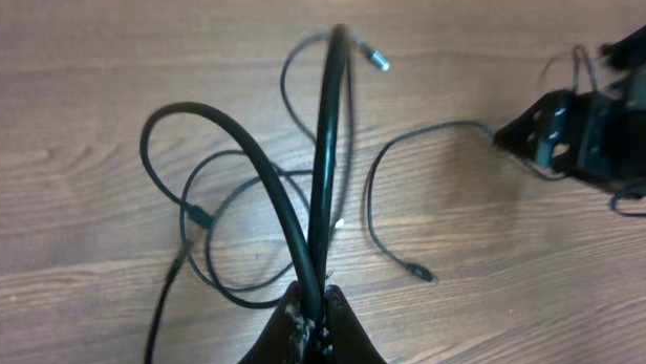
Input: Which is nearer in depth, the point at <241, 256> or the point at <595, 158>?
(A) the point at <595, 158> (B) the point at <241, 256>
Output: A
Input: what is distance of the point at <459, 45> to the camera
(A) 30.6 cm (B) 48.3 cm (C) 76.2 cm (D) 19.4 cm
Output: B
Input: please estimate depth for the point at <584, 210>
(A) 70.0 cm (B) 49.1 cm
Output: B
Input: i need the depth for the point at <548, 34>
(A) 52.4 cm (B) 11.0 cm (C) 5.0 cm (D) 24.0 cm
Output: A
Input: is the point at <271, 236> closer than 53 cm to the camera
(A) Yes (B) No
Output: A
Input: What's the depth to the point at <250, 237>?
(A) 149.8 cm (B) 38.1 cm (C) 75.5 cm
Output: B
